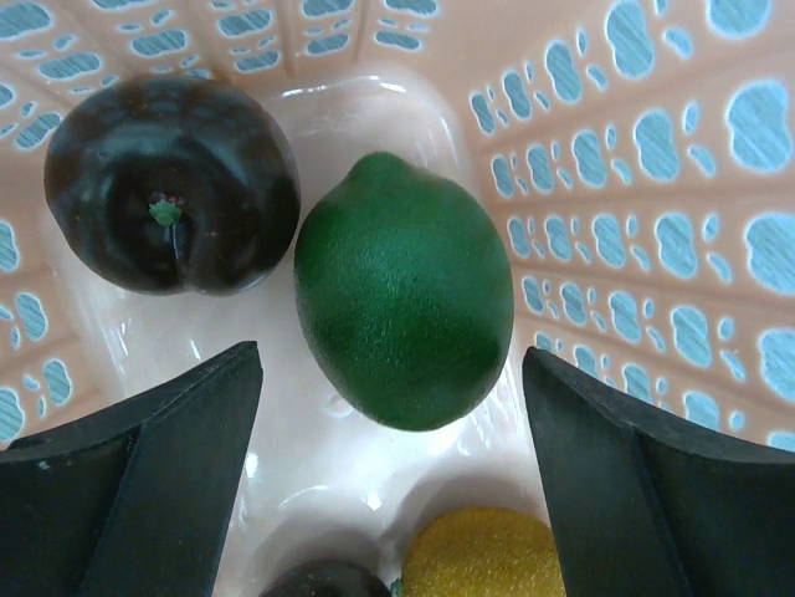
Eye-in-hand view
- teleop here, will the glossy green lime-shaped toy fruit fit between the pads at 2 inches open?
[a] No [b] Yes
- [a] No
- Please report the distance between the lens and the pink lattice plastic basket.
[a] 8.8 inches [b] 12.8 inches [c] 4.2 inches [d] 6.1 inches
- [c] 4.2 inches
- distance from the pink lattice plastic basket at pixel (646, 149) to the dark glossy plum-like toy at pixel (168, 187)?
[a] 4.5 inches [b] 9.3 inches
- [a] 4.5 inches
